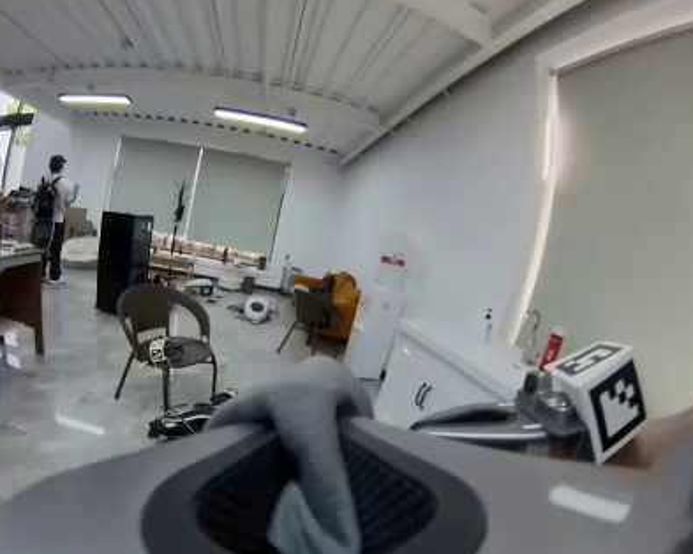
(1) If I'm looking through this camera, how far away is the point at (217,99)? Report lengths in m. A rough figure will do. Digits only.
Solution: 2.9
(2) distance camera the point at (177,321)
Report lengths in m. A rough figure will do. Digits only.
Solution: 2.3
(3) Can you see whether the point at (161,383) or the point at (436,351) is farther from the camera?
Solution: point at (161,383)
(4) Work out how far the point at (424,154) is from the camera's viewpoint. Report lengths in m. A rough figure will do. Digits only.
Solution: 2.4
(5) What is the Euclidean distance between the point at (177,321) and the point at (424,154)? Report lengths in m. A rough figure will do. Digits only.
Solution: 3.0
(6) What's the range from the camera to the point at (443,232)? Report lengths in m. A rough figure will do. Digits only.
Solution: 2.0
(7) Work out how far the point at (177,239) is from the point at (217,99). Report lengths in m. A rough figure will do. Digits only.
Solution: 2.2
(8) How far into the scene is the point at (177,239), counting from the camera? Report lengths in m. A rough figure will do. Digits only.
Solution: 3.7
